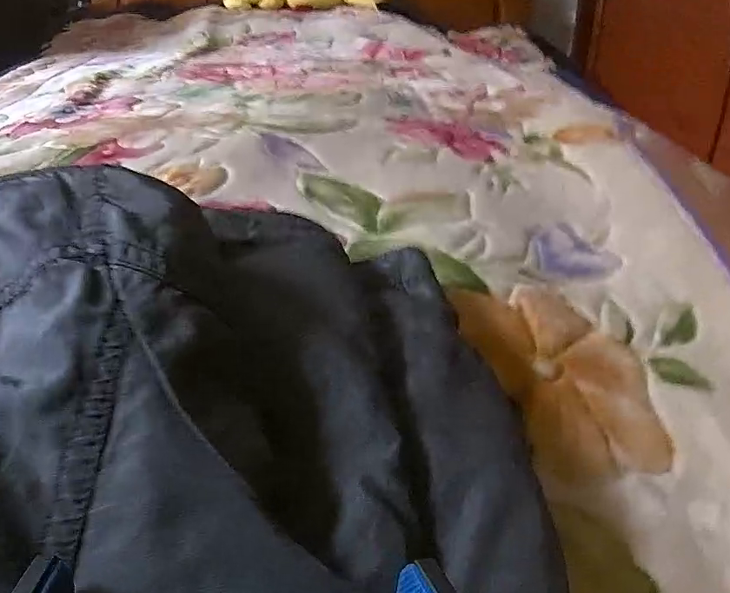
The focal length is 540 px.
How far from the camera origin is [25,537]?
0.107 m

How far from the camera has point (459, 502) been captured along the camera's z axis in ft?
0.504

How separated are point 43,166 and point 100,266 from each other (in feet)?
1.289

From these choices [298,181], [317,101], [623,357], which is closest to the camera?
[623,357]

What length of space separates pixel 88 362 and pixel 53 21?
1670mm

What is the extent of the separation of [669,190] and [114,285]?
0.519 metres

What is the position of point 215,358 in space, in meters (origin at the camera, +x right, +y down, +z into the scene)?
(-0.048, 0.020, 0.170)

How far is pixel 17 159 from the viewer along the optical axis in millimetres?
503

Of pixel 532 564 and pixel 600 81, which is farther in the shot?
pixel 600 81

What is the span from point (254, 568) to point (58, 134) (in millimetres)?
634

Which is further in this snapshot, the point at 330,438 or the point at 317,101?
the point at 317,101

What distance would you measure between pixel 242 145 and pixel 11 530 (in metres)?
0.447

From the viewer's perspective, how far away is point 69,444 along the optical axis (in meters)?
0.131

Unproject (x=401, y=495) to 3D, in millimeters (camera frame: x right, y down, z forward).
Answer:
(12, 57, 149)

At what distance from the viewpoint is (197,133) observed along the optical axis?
1.787 ft

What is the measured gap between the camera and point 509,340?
0.302m

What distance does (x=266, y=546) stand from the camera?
12.1 centimetres

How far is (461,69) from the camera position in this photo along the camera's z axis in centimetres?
95.6

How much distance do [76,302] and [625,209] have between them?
18.86 inches

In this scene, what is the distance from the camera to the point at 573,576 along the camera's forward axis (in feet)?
0.595

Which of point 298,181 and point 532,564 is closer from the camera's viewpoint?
point 532,564

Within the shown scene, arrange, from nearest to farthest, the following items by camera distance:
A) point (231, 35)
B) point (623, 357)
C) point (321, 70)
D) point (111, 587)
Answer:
point (111, 587) → point (623, 357) → point (321, 70) → point (231, 35)

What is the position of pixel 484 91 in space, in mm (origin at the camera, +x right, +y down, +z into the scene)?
(204, -336, 817)
